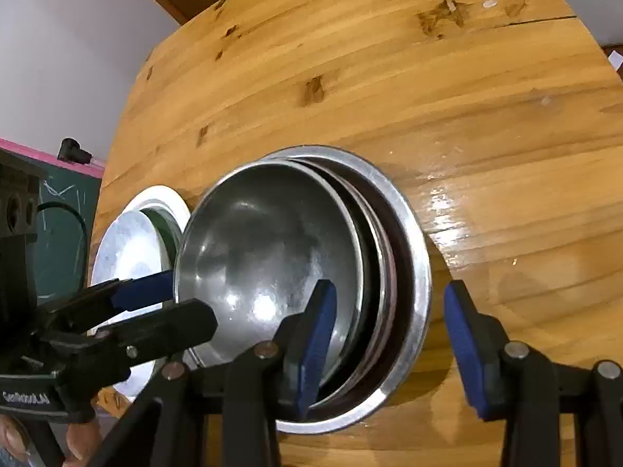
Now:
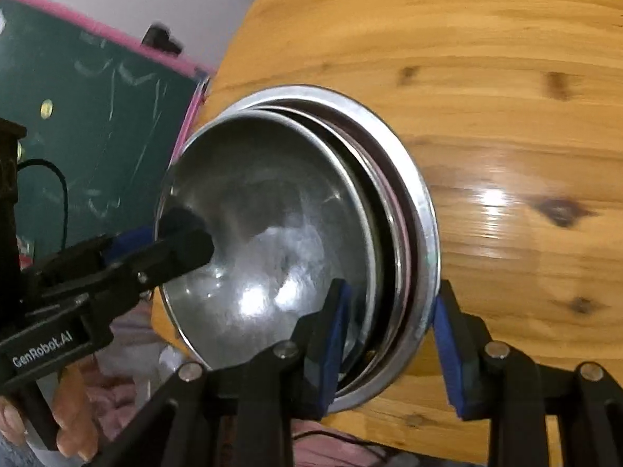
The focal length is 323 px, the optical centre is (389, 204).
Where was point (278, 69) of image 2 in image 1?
[134, 160]
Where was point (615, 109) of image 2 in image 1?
[379, 83]
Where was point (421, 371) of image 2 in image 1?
hidden
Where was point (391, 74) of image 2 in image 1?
[193, 139]
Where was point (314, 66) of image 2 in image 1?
[152, 150]
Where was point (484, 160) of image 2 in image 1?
hidden
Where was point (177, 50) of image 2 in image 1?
[87, 159]
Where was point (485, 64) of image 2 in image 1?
[257, 99]
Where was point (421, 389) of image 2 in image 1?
hidden
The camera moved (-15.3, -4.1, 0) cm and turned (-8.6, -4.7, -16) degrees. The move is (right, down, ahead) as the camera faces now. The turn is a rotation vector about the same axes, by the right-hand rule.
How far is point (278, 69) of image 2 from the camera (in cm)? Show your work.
In image 1: (134, 160)
Lens distortion: too large to triangulate
Estimated depth ~ 34.4 cm
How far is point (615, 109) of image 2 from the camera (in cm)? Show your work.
In image 1: (379, 83)
Lens distortion: too large to triangulate
Estimated depth ~ 21.8 cm
